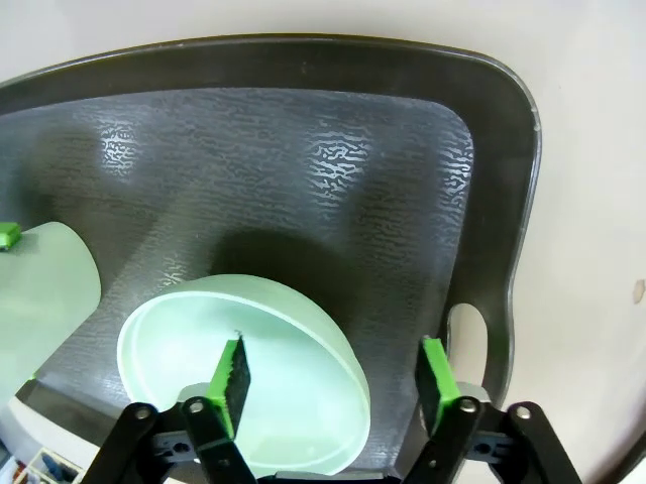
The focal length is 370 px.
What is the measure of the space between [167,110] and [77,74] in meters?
0.052

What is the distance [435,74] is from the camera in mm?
116

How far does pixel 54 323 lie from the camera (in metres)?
0.154

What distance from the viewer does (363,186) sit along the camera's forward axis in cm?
15.3

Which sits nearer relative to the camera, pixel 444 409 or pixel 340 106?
pixel 444 409

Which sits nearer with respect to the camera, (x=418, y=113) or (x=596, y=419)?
(x=418, y=113)

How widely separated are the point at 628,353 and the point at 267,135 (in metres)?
0.241

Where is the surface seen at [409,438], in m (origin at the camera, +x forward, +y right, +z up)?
(0.201, 0.052, -0.116)

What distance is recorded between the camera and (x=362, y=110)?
0.141 m

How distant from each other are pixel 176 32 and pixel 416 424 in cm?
24.3

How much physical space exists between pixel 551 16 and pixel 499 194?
3.35 inches

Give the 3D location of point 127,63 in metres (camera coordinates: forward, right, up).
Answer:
(0.127, -0.084, 0.080)

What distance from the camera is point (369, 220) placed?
6.22 inches

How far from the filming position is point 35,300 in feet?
0.461

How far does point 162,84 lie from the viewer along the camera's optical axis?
0.144m

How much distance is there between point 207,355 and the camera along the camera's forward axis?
0.169 metres

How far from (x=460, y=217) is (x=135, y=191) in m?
0.159

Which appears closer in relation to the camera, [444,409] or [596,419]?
[444,409]

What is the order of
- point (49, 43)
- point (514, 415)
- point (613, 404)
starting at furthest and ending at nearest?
point (613, 404) → point (49, 43) → point (514, 415)

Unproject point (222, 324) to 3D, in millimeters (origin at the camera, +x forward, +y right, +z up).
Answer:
(162, -47, -35)

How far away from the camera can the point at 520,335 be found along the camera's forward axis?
17.0cm

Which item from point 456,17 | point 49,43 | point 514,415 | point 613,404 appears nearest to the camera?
point 514,415

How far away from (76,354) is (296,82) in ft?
0.840
